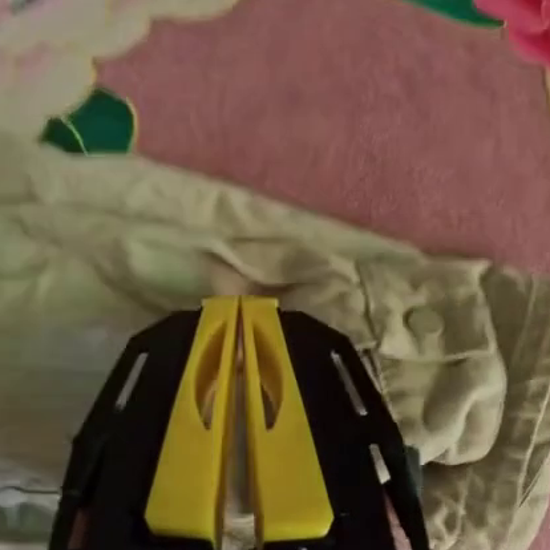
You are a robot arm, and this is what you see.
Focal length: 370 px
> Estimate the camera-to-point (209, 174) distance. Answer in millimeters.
Roughly 272 mm
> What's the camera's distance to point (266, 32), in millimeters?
Roughly 329 mm
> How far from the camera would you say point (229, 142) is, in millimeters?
Roughly 283 mm
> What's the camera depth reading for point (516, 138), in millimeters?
Roughly 313 mm
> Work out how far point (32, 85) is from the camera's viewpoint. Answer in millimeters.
Roughly 290 mm
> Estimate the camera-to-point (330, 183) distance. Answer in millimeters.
Roughly 278 mm
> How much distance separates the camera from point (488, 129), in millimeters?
Roughly 312 mm
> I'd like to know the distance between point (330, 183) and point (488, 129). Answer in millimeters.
Roughly 179 mm
